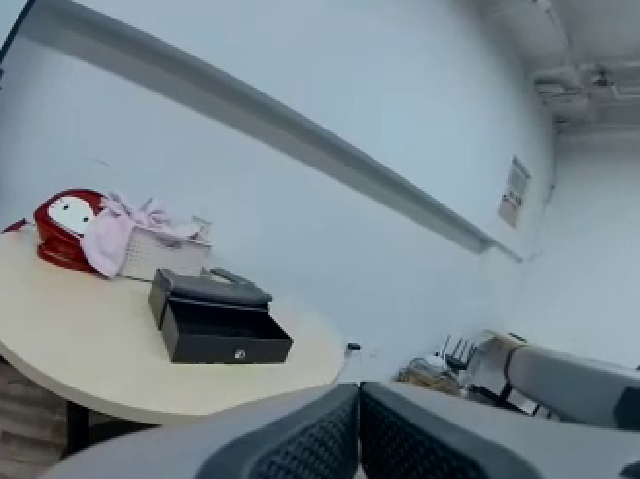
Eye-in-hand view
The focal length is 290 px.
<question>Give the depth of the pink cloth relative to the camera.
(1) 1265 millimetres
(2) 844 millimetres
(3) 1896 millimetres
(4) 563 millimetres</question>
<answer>(4) 563 millimetres</answer>
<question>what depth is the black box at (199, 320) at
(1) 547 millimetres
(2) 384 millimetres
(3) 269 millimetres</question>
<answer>(1) 547 millimetres</answer>
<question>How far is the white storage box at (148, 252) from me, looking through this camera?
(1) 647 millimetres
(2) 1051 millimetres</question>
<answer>(1) 647 millimetres</answer>
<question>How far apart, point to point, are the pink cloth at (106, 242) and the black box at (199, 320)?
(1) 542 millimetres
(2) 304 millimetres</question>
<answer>(2) 304 millimetres</answer>
